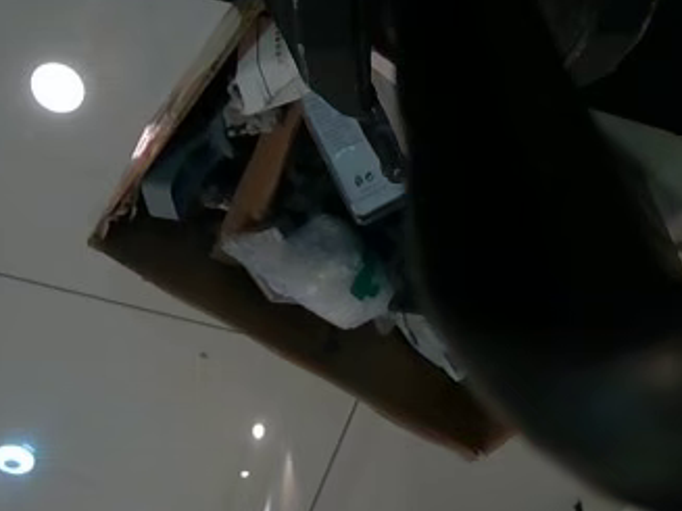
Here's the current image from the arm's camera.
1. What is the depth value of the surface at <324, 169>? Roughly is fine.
66 cm
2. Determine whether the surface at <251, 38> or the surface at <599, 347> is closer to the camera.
the surface at <599, 347>
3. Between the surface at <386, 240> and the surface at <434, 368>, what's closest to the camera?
the surface at <386, 240>
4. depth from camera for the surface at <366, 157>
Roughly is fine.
63 cm
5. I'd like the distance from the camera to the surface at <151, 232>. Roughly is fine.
71 cm
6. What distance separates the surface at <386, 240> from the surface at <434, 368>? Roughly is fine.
24 cm
